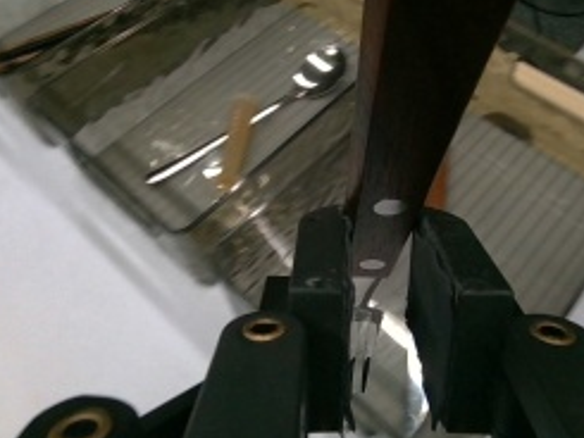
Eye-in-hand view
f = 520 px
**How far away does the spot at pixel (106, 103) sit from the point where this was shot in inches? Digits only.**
16.3

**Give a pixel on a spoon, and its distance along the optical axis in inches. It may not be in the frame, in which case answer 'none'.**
(322, 70), 15.9 inches

